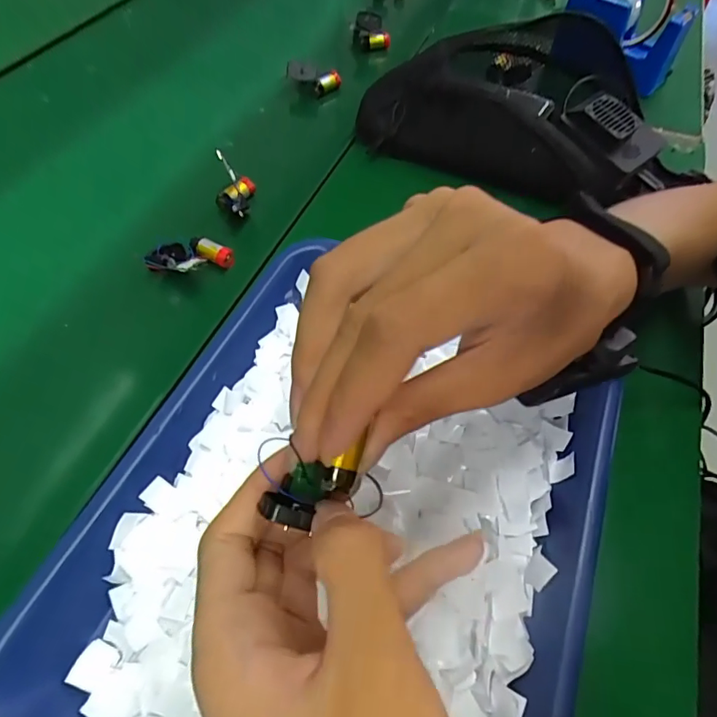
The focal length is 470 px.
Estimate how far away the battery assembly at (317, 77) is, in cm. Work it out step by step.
Opposite edges: (286, 74), (341, 85)
True span ~ 6.3 cm
Span in pixels = sqrt((341 - 286)**2 + (85 - 74)**2) = 56 px
Depth = focal length * true span / span in pixels = 470 * 6.3 / 56 = 52.9 cm
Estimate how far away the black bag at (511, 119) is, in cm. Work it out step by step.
Opposite edges: (356, 119), (708, 180)
True span ~ 35.4 cm
Span in pixels = sqrt((708 - 356)**2 + (180 - 119)**2) = 357 px
Depth = focal length * true span / span in pixels = 470 * 35.4 / 357 = 46.6 cm
